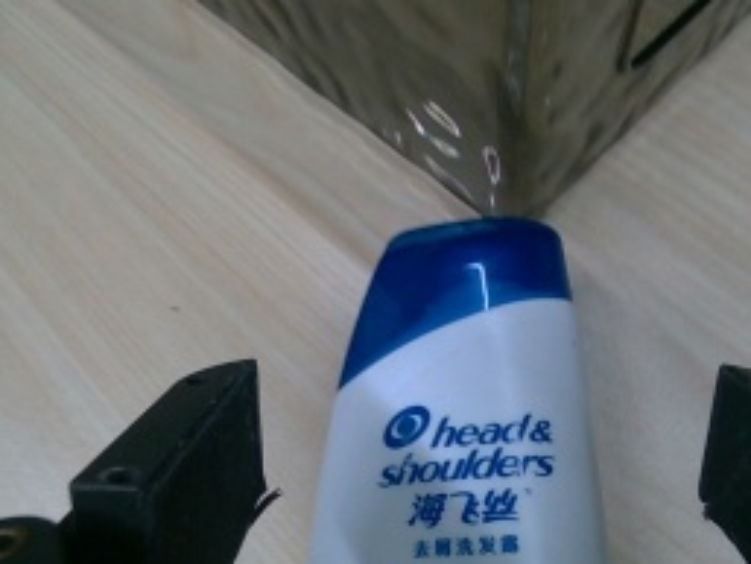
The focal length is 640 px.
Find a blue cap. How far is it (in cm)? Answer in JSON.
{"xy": [460, 270], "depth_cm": 13.4}
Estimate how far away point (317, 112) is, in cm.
19.8
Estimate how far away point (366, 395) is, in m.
0.129
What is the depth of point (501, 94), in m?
0.129
